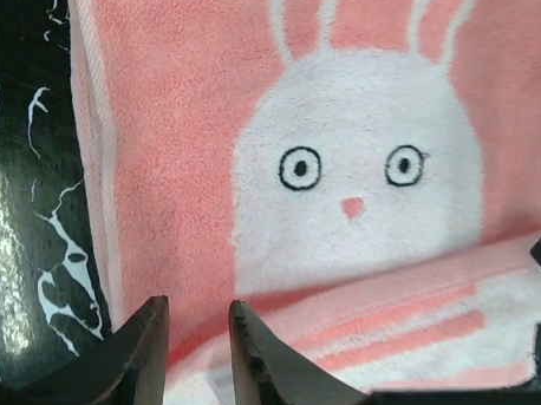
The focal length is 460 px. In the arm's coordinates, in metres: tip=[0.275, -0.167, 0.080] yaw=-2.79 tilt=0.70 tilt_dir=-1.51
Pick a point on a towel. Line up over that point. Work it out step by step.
Towel: at (336, 148)
Where the gripper would land: (171, 273)
Error right in the image ≈ 0.073 m
Error up in the image ≈ 0.055 m
Image right, in the arm's axes = (cos(yaw), sin(yaw)) = (cos(-2.79), sin(-2.79)) = (-0.939, -0.344)
Image up, in the arm's axes = (-sin(yaw), cos(yaw)) = (0.344, -0.939)
Move = error right × image right + error up × image up = 0.073 × (-0.939, -0.344) + 0.055 × (0.344, -0.939) = (-0.050, -0.077) m
Goal = tip + move = (0.275, -0.167) + (-0.050, -0.077) = (0.225, -0.244) m
Distance to move = √((-0.050)² + (-0.077)²) = 0.092 m
Already lined up (within 0.02 m)? 0.092 ≥ 0.02, so no
